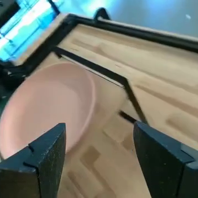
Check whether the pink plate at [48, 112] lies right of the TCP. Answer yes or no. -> No.
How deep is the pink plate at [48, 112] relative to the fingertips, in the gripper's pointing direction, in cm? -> About 20.2 cm.
